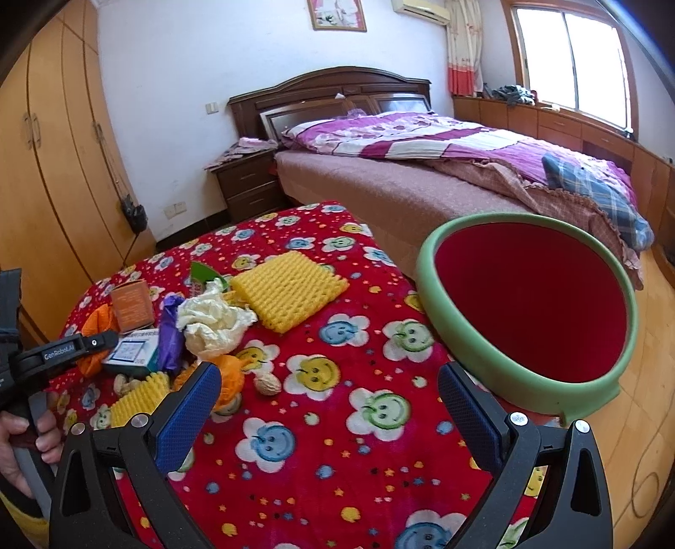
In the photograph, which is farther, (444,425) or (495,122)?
(495,122)

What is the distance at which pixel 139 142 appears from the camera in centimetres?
127.8

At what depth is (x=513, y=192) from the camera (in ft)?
1.756

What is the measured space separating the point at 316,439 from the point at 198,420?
0.079 m

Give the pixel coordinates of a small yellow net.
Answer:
(141, 395)

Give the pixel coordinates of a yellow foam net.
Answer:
(288, 295)

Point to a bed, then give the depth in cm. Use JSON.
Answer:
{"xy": [443, 169], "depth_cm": 78.6}

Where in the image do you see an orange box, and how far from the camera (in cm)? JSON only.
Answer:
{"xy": [132, 306], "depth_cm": 22.1}

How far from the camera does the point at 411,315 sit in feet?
0.630

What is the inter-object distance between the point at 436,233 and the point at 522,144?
1515 mm

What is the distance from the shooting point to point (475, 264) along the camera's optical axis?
29.2 cm

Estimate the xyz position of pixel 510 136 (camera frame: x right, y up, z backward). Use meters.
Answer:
(1.208, 1.031, -1.229)

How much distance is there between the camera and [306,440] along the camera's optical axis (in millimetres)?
138

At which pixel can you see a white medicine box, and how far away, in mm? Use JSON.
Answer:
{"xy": [132, 352], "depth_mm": 193}

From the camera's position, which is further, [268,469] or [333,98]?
[333,98]

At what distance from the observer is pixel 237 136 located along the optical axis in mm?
1654

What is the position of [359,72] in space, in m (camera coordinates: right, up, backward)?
(0.248, 1.951, -1.748)

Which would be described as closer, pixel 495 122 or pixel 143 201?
pixel 143 201

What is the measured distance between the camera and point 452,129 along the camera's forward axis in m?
1.392

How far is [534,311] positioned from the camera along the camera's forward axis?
289 millimetres

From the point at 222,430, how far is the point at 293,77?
2.314 meters

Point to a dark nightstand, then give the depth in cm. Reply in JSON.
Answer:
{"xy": [248, 186], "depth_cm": 159.9}

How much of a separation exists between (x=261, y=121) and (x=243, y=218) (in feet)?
2.523
